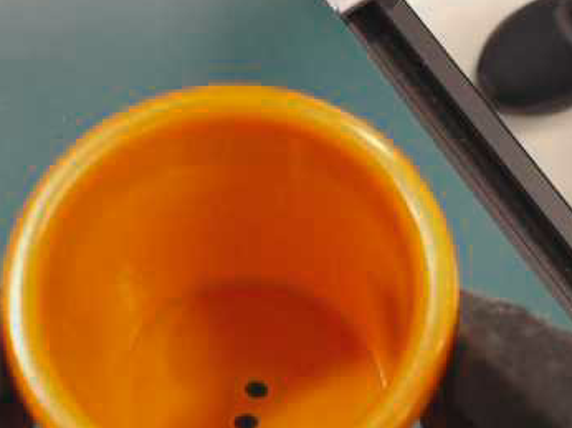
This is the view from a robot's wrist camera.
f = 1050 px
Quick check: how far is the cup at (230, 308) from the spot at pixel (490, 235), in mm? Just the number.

65

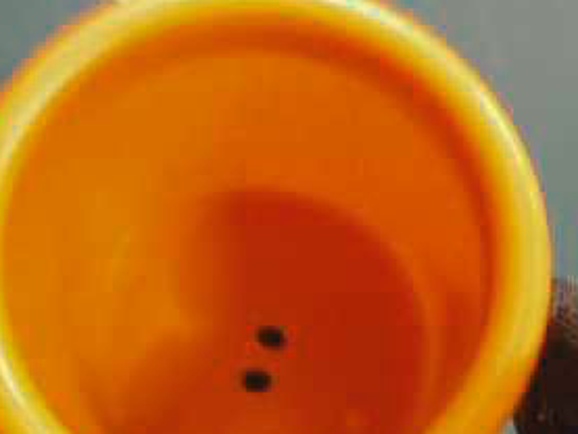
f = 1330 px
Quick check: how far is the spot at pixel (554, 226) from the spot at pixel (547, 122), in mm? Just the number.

16

